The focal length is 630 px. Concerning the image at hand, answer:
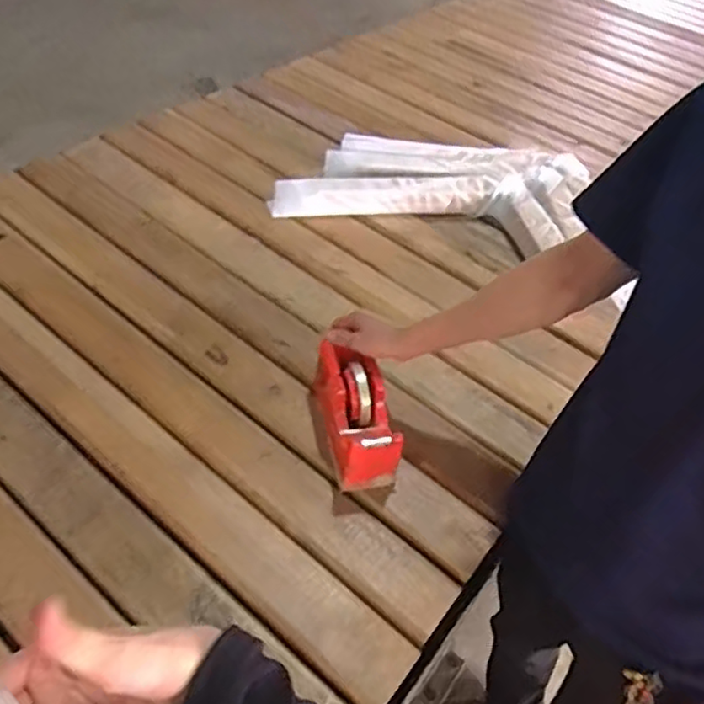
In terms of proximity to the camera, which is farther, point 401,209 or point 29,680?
point 401,209

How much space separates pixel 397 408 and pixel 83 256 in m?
0.625

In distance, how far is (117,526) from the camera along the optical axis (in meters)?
0.818

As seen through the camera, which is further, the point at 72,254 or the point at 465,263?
the point at 465,263

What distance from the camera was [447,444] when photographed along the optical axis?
0.945 meters

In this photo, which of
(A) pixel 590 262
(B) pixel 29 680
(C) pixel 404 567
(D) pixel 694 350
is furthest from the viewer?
(C) pixel 404 567

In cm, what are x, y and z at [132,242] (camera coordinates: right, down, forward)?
(-45.1, -22.4, 128.8)

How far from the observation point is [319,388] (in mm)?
954

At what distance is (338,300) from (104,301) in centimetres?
41.0

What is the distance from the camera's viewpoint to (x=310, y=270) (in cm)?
121.0

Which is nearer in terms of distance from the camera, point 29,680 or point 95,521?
point 29,680

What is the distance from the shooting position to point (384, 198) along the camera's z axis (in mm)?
1307

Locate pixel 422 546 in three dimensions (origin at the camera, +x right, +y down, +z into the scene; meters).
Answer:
(0.094, 0.261, 0.838)

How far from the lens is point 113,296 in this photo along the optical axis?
3.603 feet

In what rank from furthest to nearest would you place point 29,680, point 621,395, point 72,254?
point 72,254 > point 621,395 > point 29,680

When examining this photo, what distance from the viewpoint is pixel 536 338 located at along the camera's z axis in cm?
112.8

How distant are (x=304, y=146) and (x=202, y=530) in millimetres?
1249

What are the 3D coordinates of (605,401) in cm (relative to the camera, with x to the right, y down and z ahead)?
(27.2, 5.3, 67.4)

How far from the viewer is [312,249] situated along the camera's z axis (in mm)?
1260

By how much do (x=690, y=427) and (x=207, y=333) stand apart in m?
0.750

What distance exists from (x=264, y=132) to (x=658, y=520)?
4.663ft

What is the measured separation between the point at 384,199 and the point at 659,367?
81.8 cm

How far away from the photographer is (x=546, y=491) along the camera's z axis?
0.755m
